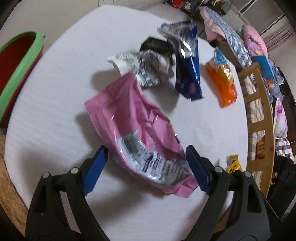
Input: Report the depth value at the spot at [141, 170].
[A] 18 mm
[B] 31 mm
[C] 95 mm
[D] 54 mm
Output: C
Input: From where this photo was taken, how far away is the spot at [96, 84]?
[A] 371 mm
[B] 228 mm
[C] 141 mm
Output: C
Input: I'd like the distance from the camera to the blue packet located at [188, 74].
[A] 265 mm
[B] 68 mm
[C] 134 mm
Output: C
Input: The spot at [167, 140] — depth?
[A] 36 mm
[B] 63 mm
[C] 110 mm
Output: C
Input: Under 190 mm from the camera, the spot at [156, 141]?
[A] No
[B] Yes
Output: B
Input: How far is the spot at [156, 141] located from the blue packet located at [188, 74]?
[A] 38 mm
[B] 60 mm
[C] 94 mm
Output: C
